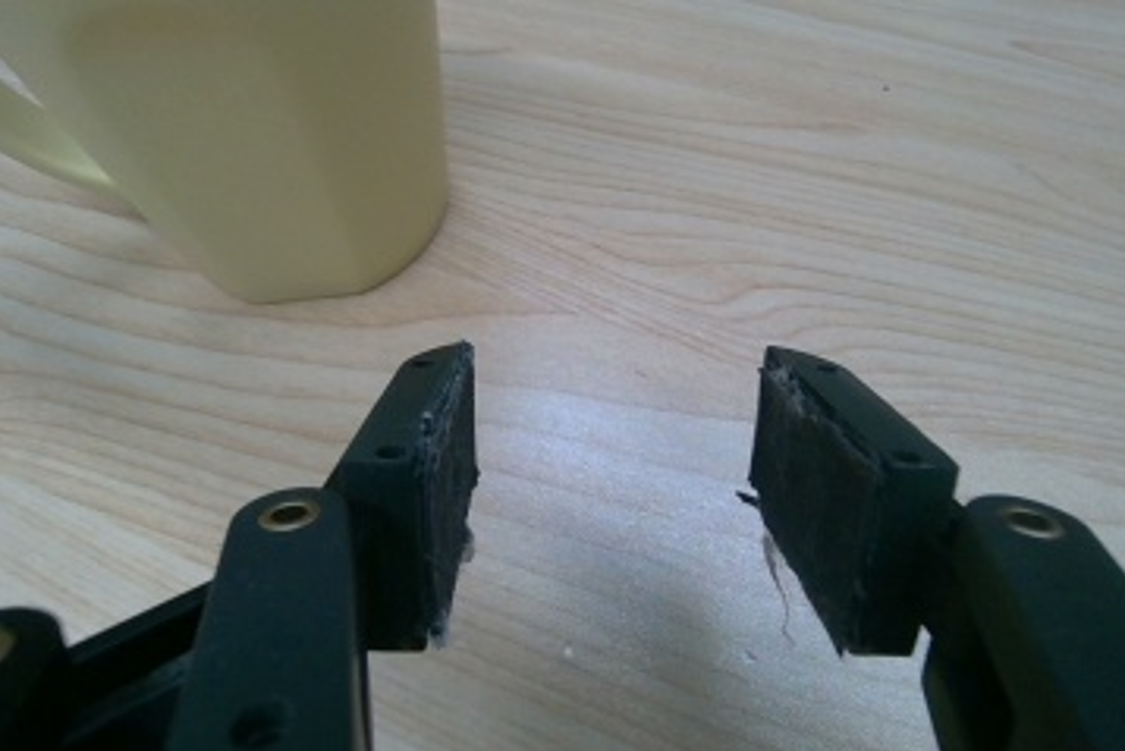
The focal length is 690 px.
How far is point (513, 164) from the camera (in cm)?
19.6
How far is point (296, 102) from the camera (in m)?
0.121
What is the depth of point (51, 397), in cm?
15.8
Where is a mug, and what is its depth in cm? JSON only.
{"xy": [265, 133], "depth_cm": 12.4}
